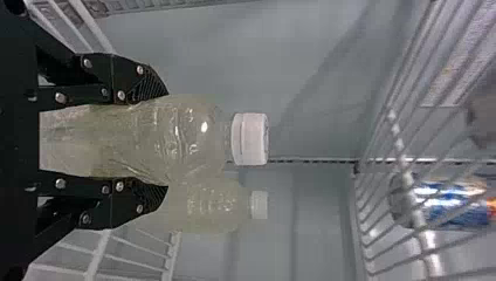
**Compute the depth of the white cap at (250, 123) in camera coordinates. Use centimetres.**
13.7 centimetres

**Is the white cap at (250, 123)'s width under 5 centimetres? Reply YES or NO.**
YES

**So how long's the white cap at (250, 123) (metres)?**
0.029 metres

